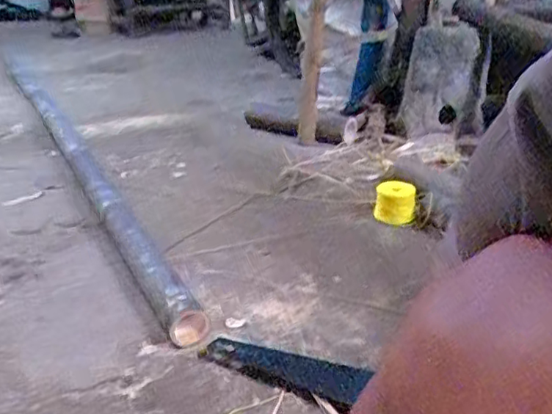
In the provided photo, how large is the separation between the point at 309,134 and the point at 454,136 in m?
0.417

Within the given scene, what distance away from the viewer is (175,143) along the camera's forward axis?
176.4 centimetres

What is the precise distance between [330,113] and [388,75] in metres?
0.215

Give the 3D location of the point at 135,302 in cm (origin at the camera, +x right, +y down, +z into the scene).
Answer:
(-23.4, 16.0, 97.4)

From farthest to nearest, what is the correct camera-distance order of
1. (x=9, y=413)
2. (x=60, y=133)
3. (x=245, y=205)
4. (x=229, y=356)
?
(x=60, y=133)
(x=245, y=205)
(x=229, y=356)
(x=9, y=413)

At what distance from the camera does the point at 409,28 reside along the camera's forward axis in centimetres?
179.1

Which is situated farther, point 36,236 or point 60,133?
point 60,133

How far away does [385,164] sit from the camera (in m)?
1.588

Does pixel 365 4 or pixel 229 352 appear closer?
pixel 229 352

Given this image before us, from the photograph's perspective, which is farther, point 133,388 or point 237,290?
point 237,290

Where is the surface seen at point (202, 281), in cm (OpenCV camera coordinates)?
(-13.0, 13.3, 104.1)

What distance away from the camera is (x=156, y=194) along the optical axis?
1.429 meters

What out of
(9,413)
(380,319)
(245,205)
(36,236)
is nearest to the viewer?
(9,413)

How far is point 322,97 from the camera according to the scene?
1814 millimetres

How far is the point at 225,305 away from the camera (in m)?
1.001

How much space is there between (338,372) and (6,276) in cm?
65.3

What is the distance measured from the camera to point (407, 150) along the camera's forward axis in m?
1.621

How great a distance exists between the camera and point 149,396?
2.608ft

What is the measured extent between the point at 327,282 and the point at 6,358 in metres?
0.540

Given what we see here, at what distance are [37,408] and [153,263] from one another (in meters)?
0.321

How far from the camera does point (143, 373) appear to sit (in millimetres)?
831

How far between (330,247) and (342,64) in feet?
2.835

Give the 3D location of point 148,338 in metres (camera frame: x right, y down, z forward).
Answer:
(-0.197, 0.203, 0.906)
